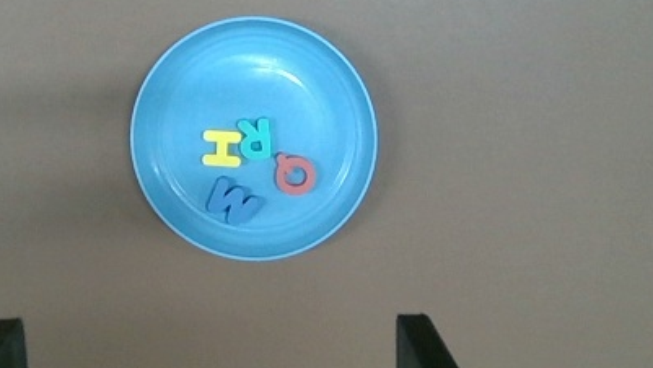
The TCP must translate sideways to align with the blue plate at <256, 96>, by 0.016 metres right.
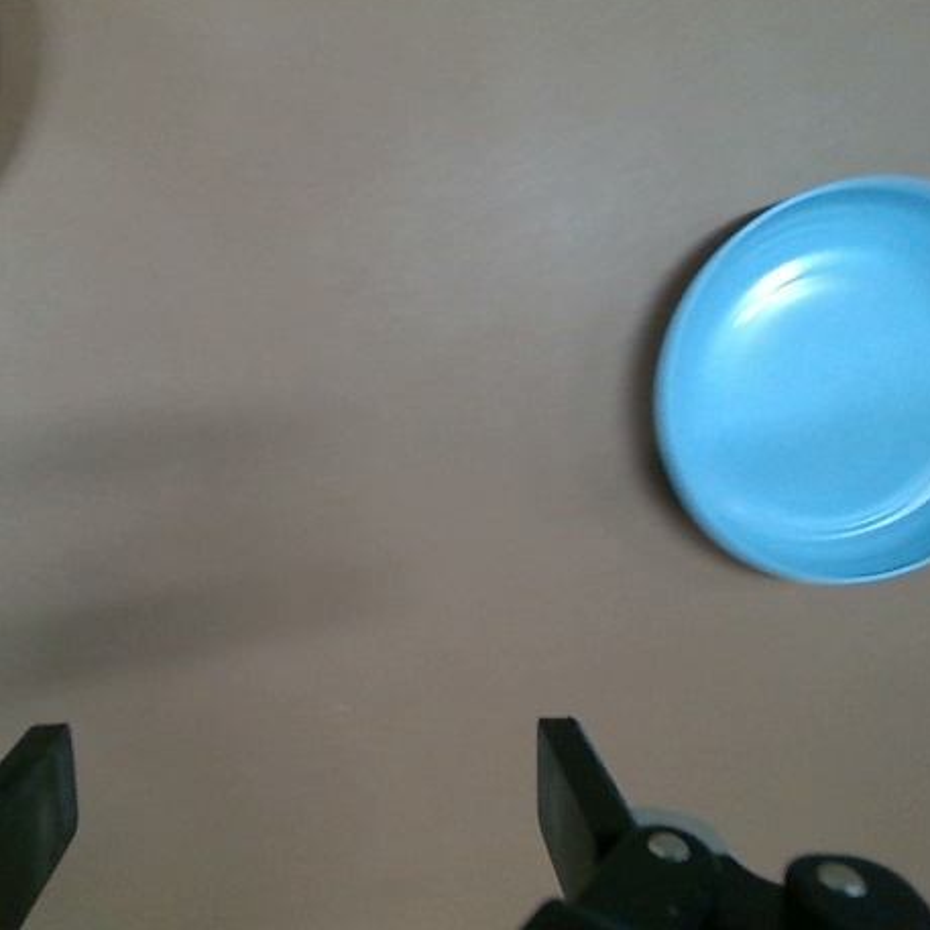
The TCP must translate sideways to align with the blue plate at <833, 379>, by 0.256 metres right.
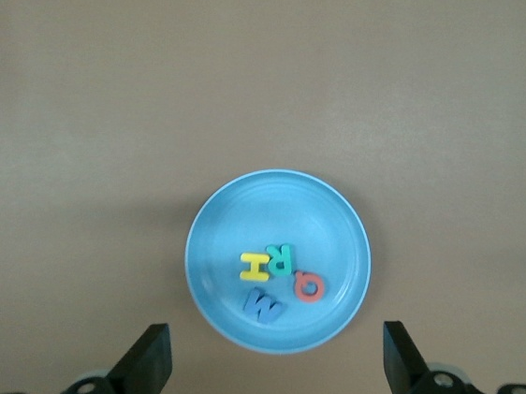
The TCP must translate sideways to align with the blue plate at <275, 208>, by 0.015 metres left.
